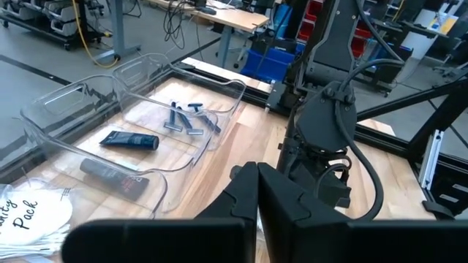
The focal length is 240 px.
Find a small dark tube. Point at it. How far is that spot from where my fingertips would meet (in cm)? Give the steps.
Where the fingertips would meet: pixel (257, 174), depth: about 11.0 cm
Small dark tube: pixel (134, 141), depth: about 43.9 cm
Forward = object depth - fingertip depth = 43.9 - 11.0 = 32.9 cm
Right of the fingertips: about -19.9 cm
Down from the fingertips: about -0.5 cm
Total distance = sqrt(forward^2 + right^2 + down^2) = sqrt(32.9^2 + (-19.9)^2 + (-0.5)^2) = 38.5 cm
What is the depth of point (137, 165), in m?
0.427
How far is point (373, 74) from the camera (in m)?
3.524
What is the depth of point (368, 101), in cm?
318.1
